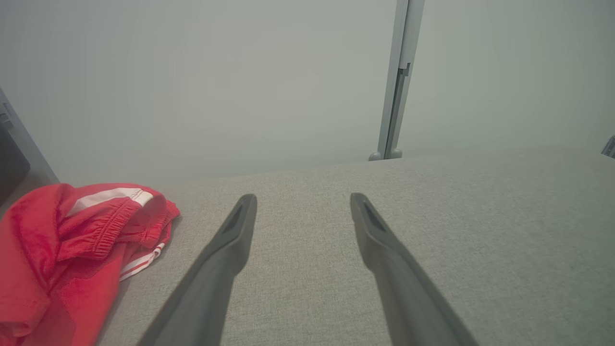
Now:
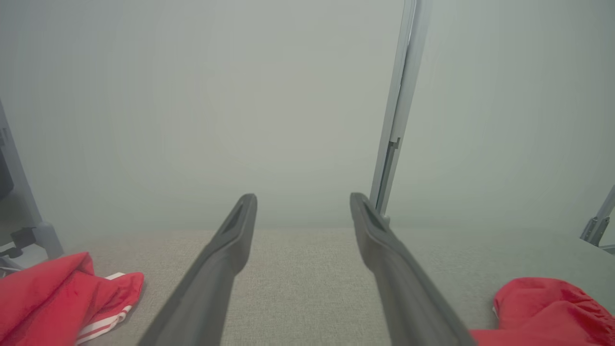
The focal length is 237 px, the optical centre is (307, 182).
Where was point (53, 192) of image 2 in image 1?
[68, 161]
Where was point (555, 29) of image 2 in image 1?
out of view
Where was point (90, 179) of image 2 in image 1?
[100, 144]
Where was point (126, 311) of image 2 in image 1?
[160, 248]
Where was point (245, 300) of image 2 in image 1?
[267, 229]
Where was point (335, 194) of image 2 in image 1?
[344, 133]
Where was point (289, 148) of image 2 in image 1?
[292, 87]
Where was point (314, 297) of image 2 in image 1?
[332, 221]
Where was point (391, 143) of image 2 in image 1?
[400, 70]
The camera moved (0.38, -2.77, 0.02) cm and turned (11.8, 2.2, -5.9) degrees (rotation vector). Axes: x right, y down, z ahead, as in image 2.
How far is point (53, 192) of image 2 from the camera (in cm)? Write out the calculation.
Match in image 1: (68, 161)
Lens distortion: too large to triangulate
Estimated depth ≈ 59.9 cm
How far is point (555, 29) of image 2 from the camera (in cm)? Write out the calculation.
Match in image 1: out of view, so can't triangulate
Estimated depth ≈ 62.3 cm
